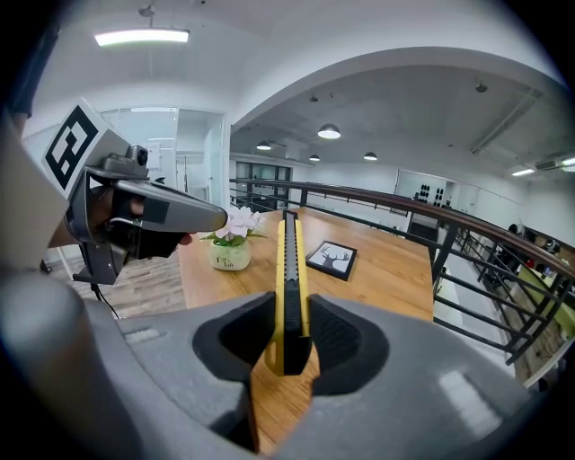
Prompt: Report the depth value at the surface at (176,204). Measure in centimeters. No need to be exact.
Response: 9 centimeters

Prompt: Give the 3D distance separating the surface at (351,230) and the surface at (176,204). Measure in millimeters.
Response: 813 millimeters

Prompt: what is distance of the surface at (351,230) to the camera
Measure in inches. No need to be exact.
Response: 30 inches

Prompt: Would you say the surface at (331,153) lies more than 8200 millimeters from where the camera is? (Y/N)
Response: N

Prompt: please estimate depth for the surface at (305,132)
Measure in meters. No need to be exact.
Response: 4.68 meters

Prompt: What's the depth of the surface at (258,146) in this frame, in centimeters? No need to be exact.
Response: 450 centimeters

